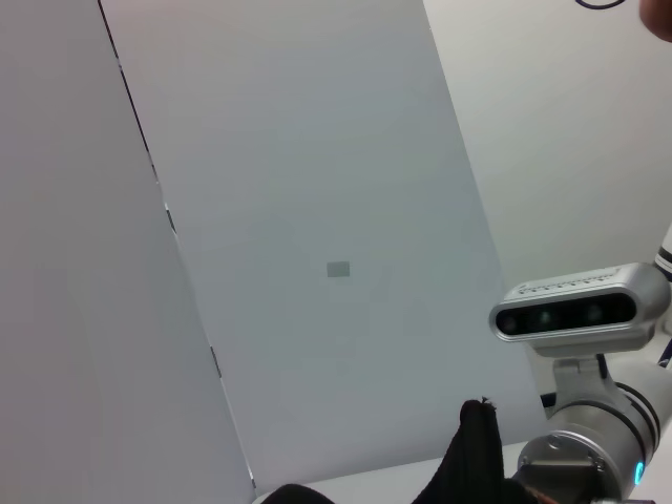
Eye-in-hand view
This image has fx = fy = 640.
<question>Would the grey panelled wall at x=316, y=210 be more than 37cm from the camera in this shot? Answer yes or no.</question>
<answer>Yes</answer>
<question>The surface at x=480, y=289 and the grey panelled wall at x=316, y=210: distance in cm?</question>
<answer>23.6</answer>
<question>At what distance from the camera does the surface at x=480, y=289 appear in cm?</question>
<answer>82.7</answer>
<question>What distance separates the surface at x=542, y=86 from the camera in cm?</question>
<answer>158.4</answer>
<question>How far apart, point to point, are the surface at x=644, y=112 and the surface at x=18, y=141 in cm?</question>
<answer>145.4</answer>
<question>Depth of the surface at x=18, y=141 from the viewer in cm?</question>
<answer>60.4</answer>
